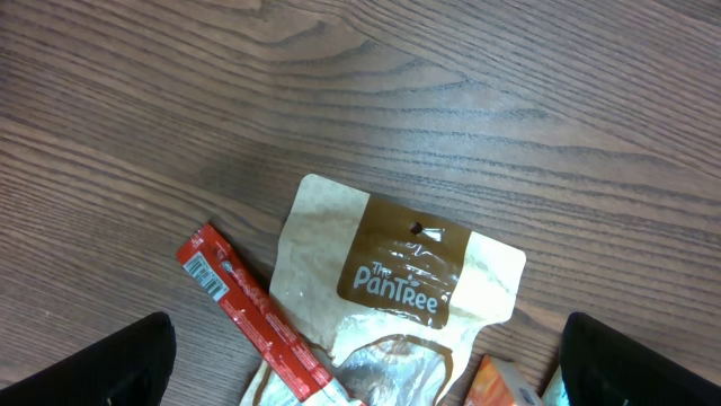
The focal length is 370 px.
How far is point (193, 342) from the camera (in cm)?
25.0
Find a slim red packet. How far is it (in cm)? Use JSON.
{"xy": [208, 259], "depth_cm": 23.2}
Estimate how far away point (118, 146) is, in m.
0.23
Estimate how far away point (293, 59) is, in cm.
22.0
